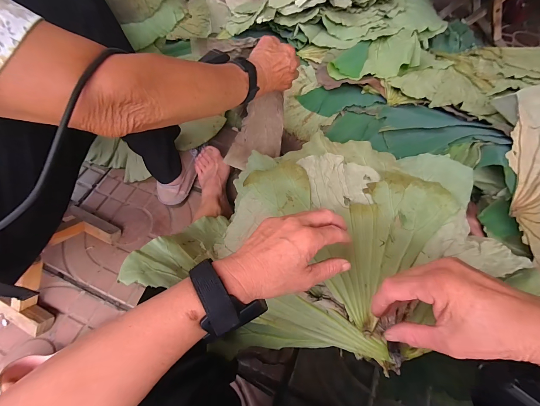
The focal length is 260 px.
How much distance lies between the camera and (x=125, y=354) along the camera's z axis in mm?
188

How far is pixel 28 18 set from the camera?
0.194 meters

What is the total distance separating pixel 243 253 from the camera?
24.8cm

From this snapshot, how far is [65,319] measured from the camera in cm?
54.9

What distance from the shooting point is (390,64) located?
2.098 feet

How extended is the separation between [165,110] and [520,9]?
5.282 ft

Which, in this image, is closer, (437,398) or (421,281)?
(421,281)

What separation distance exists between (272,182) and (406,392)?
0.475 meters

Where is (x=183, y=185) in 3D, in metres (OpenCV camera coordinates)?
(-0.212, -0.043, 0.628)

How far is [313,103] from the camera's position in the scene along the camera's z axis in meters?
0.739

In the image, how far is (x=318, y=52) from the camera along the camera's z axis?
30.19 inches

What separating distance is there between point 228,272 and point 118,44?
394 millimetres

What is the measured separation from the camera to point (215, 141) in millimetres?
731

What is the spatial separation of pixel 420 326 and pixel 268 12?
0.909 meters

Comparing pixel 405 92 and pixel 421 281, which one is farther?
pixel 405 92

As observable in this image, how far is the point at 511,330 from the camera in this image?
186mm

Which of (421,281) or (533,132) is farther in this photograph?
(533,132)

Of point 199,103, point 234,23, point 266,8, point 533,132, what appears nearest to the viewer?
point 199,103

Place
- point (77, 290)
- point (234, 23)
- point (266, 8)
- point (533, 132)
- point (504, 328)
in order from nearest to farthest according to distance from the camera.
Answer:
point (504, 328)
point (533, 132)
point (77, 290)
point (266, 8)
point (234, 23)

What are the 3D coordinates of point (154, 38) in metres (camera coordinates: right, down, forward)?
(-0.224, -0.319, 0.500)

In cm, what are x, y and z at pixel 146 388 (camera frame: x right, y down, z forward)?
(-9.3, 13.8, 19.2)

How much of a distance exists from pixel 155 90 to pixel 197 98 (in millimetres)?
54

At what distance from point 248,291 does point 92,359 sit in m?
0.120
